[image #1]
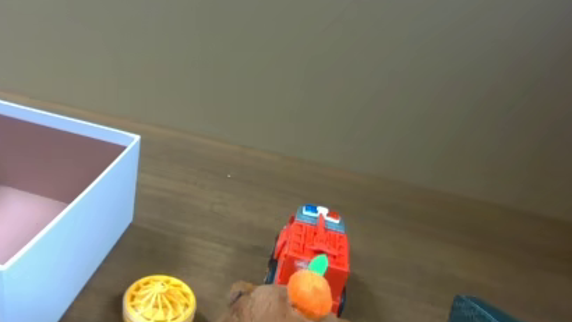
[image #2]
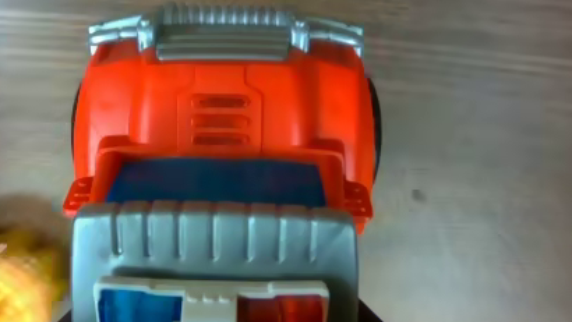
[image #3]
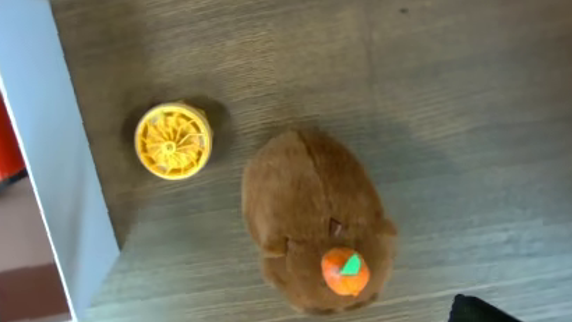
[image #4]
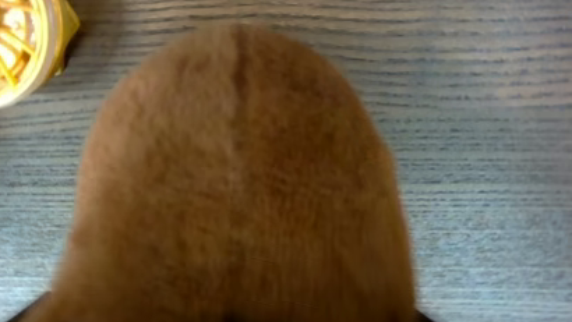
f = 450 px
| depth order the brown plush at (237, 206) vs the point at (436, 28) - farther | the point at (436, 28) |
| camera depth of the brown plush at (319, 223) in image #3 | 233 millimetres |
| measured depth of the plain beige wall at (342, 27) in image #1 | 559 millimetres |
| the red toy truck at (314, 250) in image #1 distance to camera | 338 millimetres |
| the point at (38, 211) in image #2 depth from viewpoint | 166 millimetres |
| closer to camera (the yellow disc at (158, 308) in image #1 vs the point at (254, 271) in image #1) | the yellow disc at (158, 308) in image #1 |
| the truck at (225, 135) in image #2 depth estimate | 74 millimetres |
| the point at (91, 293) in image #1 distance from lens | 331 millimetres |
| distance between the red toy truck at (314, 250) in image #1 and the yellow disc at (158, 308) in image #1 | 119 millimetres |
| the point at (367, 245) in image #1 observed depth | 487 millimetres |
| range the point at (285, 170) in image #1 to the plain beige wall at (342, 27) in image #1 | 193 millimetres |
